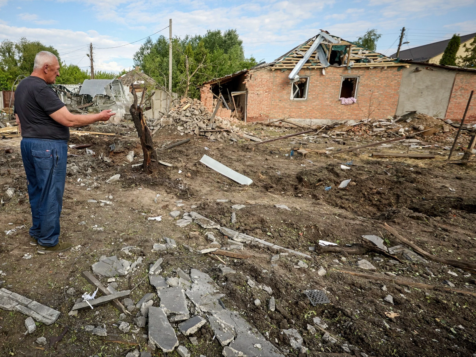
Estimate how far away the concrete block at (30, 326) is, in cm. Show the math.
Edges: (27, 318), (33, 331)
Physical size ≈ 11.3 cm
Apparent size = √((33 - 27)² + (331 - 318)²) = 14 px
Focal length ≈ 250 px
Depth = focal length · physical size / apparent size = 250 · 11.3 / 14 = 201.8 cm
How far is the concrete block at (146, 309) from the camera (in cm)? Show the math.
Edges: (151, 299), (143, 316)
Physical size ≈ 15.6 cm
Apparent size = √((151 - 143)² + (316 - 299)²) = 19 px
Depth = focal length · physical size / apparent size = 250 · 15.6 / 19 = 205.3 cm
